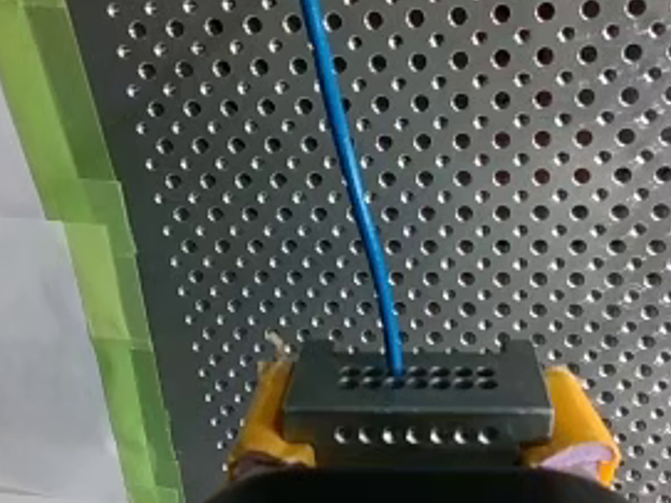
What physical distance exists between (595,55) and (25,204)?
1.072ft

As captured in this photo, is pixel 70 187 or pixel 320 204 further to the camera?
pixel 70 187

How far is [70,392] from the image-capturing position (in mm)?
524

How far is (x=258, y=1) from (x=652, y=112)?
19.7cm

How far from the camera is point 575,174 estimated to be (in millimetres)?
375

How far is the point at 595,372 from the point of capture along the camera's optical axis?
0.422 meters

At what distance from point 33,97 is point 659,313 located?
1.176 feet

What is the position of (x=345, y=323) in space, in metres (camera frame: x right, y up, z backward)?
(0.006, -0.043, -0.446)

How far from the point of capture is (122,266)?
18.12 inches

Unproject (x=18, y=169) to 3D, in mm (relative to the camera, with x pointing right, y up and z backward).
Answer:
(-178, 46, -445)

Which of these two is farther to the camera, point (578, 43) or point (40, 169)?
point (40, 169)

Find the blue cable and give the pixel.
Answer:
(347, 157)

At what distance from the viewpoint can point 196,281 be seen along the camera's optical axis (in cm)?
45.6

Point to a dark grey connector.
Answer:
[417,400]

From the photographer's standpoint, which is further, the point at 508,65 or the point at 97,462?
the point at 97,462

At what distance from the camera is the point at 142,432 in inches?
20.58

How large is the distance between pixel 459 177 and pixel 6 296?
0.301 m

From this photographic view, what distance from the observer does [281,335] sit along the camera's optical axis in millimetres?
460

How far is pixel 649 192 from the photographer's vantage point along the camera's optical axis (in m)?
0.367
